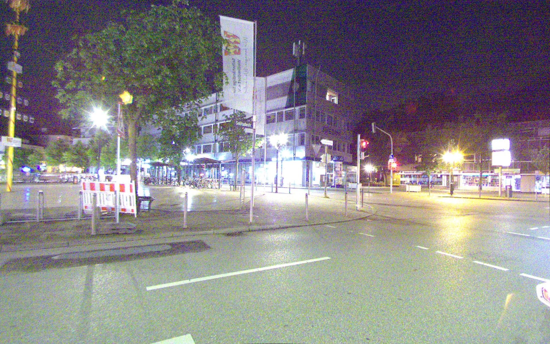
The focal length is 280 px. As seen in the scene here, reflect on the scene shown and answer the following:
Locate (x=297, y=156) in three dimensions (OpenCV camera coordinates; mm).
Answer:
(2777, -2229, 38295)

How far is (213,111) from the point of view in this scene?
51.6 m

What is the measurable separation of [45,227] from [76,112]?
3594mm

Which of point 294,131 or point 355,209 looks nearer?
point 355,209

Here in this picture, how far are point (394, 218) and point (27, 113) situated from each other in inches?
950

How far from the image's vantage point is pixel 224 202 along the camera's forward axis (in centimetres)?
1317

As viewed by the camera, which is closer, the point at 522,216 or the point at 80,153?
the point at 522,216

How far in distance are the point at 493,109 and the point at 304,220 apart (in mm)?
41700

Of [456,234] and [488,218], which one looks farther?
[488,218]

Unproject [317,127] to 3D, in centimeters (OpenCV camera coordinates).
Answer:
(576, -634, 4021)

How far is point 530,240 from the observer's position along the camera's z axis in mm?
6743

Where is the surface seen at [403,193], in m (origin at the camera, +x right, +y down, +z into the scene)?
(11.15, 1.64, 24.89)

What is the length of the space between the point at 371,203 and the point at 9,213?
1536cm

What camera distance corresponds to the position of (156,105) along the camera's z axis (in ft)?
31.4

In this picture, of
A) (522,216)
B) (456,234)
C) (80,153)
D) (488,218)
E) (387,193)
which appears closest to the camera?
(456,234)

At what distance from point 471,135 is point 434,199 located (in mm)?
26020

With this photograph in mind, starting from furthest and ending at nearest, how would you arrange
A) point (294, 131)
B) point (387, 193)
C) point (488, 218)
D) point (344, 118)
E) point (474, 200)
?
point (344, 118), point (294, 131), point (387, 193), point (474, 200), point (488, 218)

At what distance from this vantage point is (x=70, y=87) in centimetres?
765

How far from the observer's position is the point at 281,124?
4084cm

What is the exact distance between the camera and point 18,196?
13.7 m

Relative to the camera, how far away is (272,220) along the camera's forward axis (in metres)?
8.58

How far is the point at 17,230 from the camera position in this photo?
6.39 metres

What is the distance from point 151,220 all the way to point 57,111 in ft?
13.5
